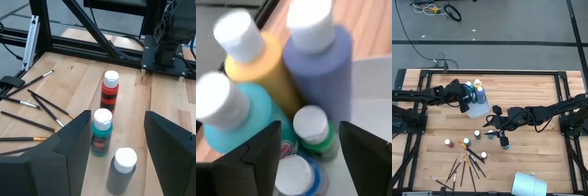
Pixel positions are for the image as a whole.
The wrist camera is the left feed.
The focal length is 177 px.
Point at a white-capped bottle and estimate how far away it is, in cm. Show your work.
Location: (122, 169)
Edges: (109, 167), (133, 174)
Size in pixels = sqrt((133 - 109)^2 + (174 - 167)^2) = 25 px
Physical size ≈ 3.2 cm
Depth = focal length * physical size / size in pixels = 177 * 3.2 / 25 = 22.7 cm
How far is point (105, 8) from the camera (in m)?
0.823
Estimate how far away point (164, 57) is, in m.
0.483
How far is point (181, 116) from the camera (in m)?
0.406
